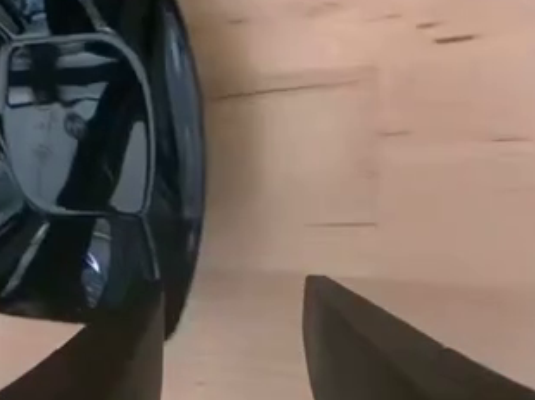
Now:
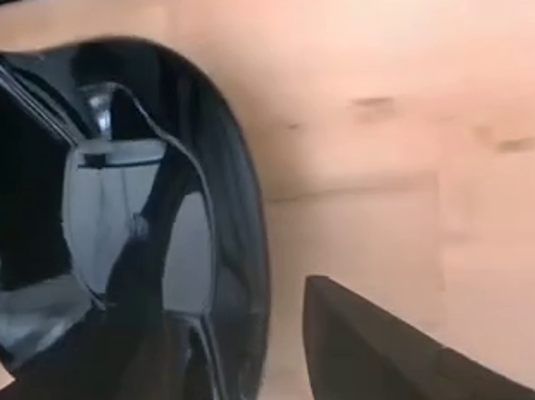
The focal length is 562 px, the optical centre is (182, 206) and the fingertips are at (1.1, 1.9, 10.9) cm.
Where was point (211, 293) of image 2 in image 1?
[147, 194]
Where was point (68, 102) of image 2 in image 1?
out of view
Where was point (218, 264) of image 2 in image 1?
[156, 165]
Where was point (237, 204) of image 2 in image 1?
[176, 105]
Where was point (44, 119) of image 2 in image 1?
out of view
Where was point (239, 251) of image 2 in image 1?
[177, 153]
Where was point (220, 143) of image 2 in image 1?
[161, 41]
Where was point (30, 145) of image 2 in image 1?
out of view
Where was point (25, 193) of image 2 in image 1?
out of view
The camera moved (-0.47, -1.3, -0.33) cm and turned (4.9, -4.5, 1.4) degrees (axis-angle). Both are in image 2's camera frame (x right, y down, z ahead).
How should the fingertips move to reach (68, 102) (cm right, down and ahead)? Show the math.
Same point in image 1: out of view, so can't triangulate
Depth by eye ≈ 13.7 cm
Right of the camera = (x - centre x) * depth / focal length = (68 - 182) * 13.7 / 562 = -2.8 cm
Down from the camera = (y - centre y) * depth / focal length = (102 - 206) * 13.7 / 562 = -2.5 cm
From the fingertips = (right, down, depth) - fingertips = (-2.8, -2.5, 13.7) - (1.1, 1.9, 10.9) = (-3.9, -4.4, 2.8) cm
Between the fingers? no
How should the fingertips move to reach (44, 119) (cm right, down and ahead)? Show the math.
Same point in image 1: out of view, so can't triangulate
Depth by eye ≈ 14.1 cm
Right of the camera = (x - centre x) * depth / focal length = (44 - 182) * 14.1 / 562 = -3.5 cm
Down from the camera = (y - centre y) * depth / focal length = (119 - 206) * 14.1 / 562 = -2.2 cm
From the fingertips = (right, down, depth) - fingertips = (-3.5, -2.2, 14.1) - (1.1, 1.9, 10.9) = (-4.6, -4.1, 3.2) cm
Between the fingers? no
